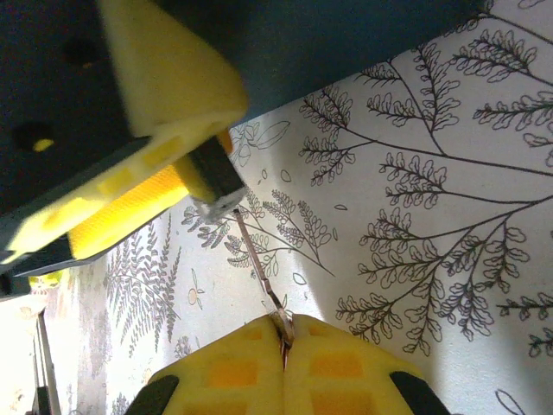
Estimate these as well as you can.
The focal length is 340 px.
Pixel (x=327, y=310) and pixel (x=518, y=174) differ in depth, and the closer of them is pixel (x=518, y=174).
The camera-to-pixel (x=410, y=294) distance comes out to eight centimetres.
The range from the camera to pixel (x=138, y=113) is six centimetres.
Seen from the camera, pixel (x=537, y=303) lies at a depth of six centimetres.
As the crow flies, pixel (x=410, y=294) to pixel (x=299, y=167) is six centimetres.
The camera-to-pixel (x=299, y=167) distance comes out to twelve centimetres.
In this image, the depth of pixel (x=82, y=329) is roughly thirty-three centimetres.
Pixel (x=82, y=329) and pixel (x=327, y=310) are thirty-three centimetres apart.
